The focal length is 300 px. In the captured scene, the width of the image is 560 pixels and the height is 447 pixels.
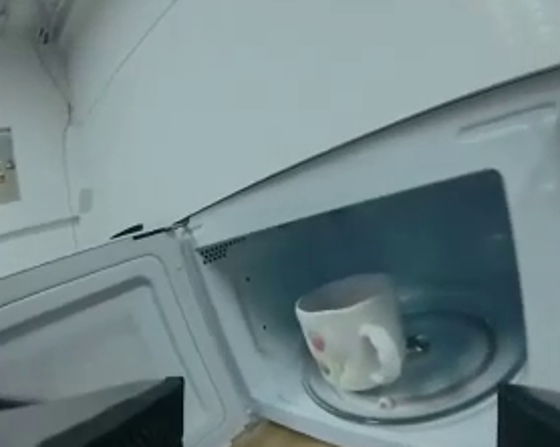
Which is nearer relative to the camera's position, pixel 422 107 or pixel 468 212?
pixel 422 107

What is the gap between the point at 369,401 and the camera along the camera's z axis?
0.24 meters

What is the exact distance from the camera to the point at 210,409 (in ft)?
0.98

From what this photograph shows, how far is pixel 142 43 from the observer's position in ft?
5.03

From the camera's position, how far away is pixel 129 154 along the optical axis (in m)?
1.75

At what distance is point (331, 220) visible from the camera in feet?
1.55

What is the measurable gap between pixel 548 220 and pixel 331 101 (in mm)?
928

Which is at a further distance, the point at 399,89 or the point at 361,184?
the point at 399,89

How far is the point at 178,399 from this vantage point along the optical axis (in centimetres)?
7.6

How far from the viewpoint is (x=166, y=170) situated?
1539 mm

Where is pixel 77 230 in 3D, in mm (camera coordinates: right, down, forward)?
(-1593, 40, 2241)

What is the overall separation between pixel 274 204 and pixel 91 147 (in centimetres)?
237.4

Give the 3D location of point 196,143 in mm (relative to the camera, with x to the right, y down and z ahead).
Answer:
(-381, -357, 1362)

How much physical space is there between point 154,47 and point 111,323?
5.409 ft

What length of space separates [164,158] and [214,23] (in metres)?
0.69

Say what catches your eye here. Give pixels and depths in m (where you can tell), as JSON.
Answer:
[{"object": "glass turntable", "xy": [448, 365]}, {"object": "white cup", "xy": [349, 331], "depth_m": 0.236}]

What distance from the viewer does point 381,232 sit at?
44.5 cm

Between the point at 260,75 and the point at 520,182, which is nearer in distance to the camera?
the point at 520,182
